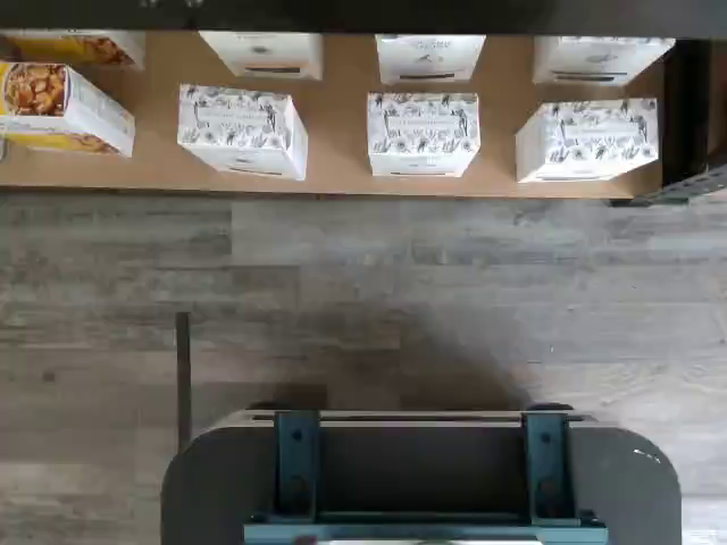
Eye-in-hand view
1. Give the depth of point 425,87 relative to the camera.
Roughly 36.1 inches.
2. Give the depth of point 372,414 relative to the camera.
Roughly 28.8 inches.
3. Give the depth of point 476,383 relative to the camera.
Roughly 39.2 inches.
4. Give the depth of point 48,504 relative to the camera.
Roughly 40.3 inches.
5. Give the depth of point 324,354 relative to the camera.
Roughly 39.4 inches.
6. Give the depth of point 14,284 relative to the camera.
Roughly 39.9 inches.
